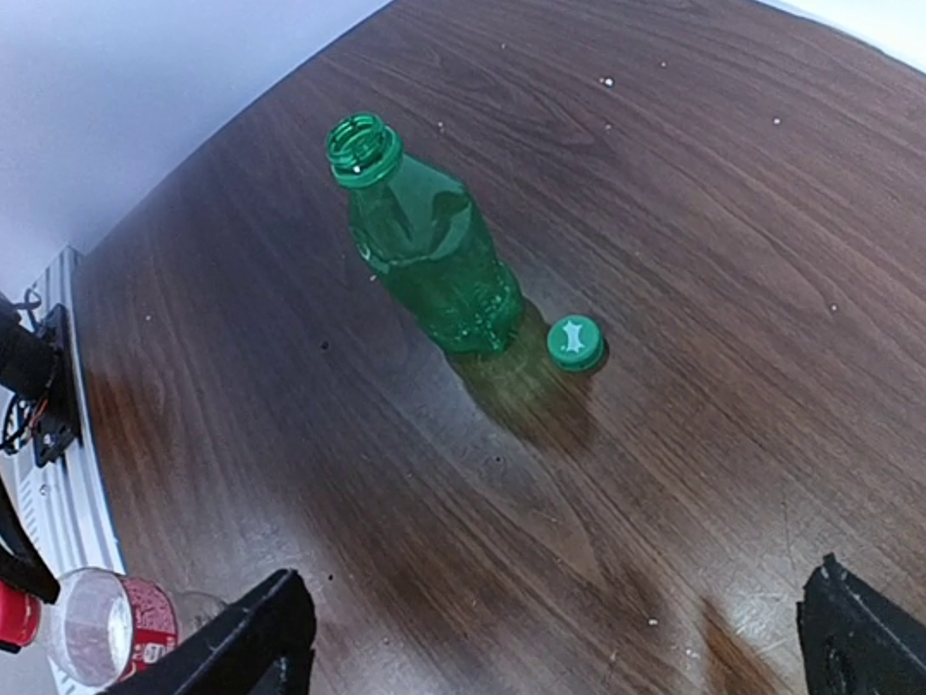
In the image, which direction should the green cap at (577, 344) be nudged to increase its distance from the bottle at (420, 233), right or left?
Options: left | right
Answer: right
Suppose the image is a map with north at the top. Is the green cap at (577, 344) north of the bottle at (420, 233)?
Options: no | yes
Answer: no
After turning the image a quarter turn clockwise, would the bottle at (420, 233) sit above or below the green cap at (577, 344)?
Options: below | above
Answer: above
